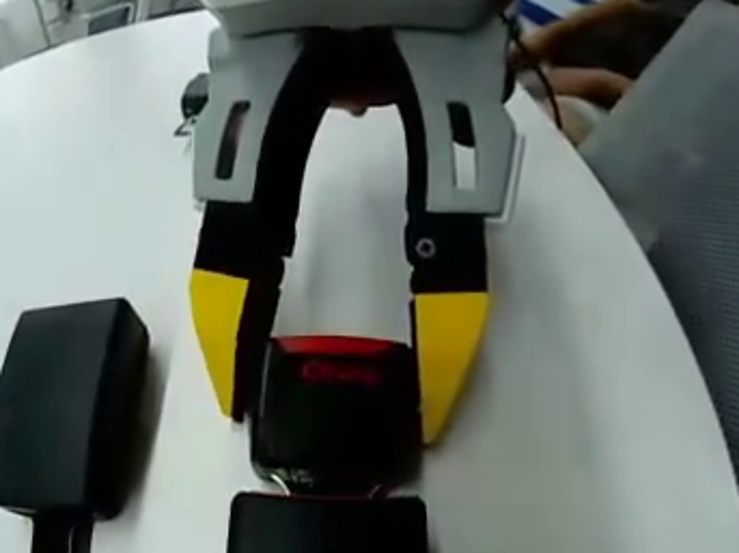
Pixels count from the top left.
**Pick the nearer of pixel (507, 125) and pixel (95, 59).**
Pixel (507, 125).

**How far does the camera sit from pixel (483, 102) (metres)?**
0.122 meters.

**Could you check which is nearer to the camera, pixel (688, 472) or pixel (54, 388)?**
Pixel (54, 388).

